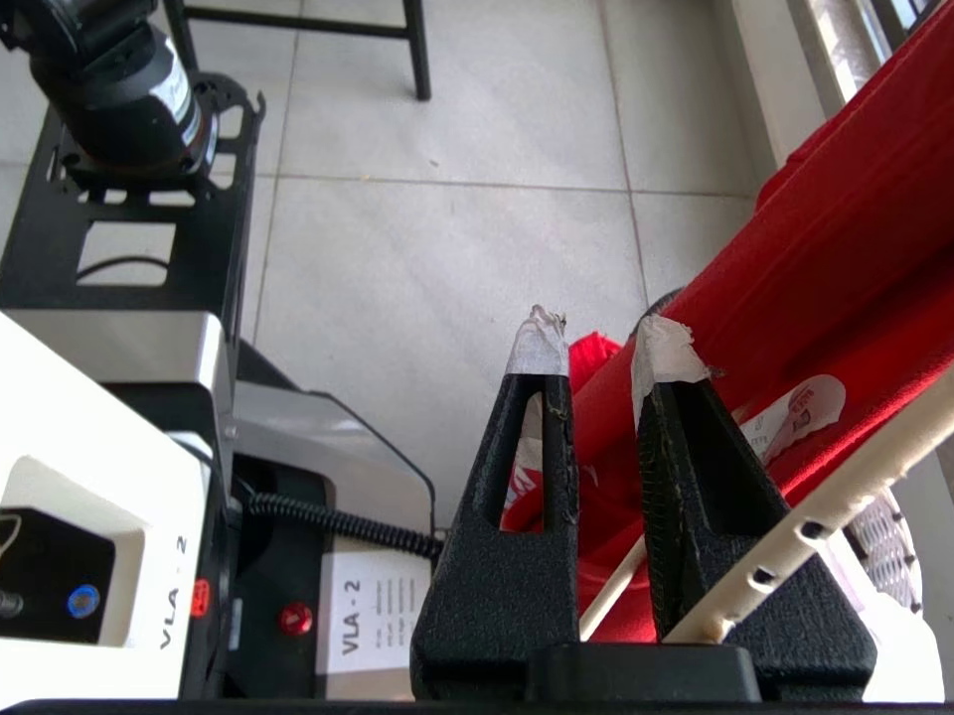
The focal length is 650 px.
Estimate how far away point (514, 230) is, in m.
1.107
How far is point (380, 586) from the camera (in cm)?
59.4
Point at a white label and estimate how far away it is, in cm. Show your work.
Position in the image: (378, 579)
Edges: (372, 670), (378, 551)
Size in pixels = √((378 - 372)² + (670 - 551)²) = 119 px
Physical size ≈ 10.2 cm
Depth = focal length × physical size / size in pixels = 650 × 10.2 / 119 = 55.7 cm
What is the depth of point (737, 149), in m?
1.256
